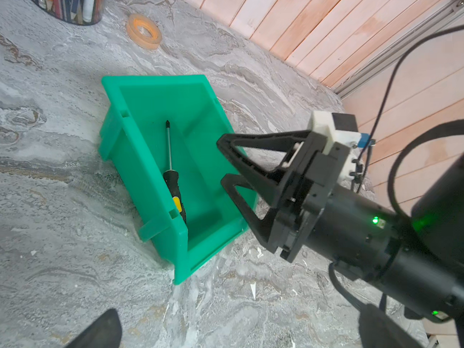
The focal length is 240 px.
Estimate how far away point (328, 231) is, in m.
0.18
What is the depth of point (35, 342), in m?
0.18
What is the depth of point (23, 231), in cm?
19.9
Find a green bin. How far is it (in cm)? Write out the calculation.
Pixel: (126, 154)
Endpoints: (134, 76), (219, 250)
Size in the image = sqrt((219 - 134)^2 + (250 - 76)^2) = 194 px
True size: about 18.6 cm
Distance = focal length * true size / size in the image = 240 * 18.6 / 194 = 23.0 cm
